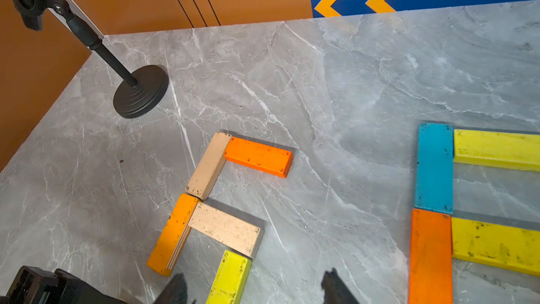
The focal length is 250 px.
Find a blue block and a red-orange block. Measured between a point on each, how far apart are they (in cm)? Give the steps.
Blue block: pixel (434, 169), depth ≈ 24.5 cm
Red-orange block: pixel (429, 279), depth ≈ 20.7 cm
Difference across the image ≈ 8.6 cm
Depth difference = 24.5 - 20.7 = 3.8 cm
Distance = sqrt(difference across the image^2 + depth difference^2) = sqrt(8.6^2 + 3.8^2) = 9.4 cm
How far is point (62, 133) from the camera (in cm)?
51.6
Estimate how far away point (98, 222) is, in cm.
37.0
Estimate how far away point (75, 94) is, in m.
0.575
